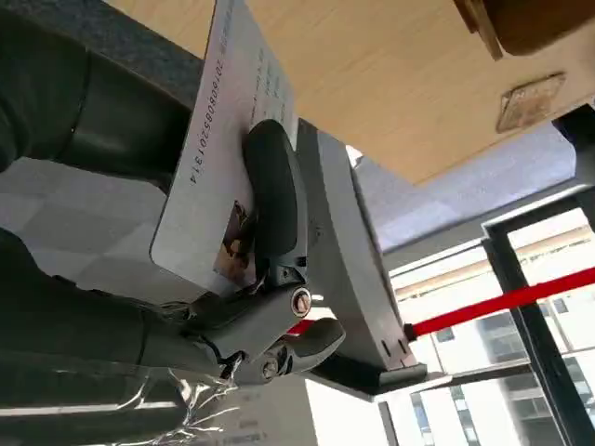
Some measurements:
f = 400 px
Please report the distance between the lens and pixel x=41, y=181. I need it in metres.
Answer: 1.63
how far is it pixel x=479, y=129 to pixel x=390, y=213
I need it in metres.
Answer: 2.33
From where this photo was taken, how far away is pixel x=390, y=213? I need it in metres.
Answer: 2.80
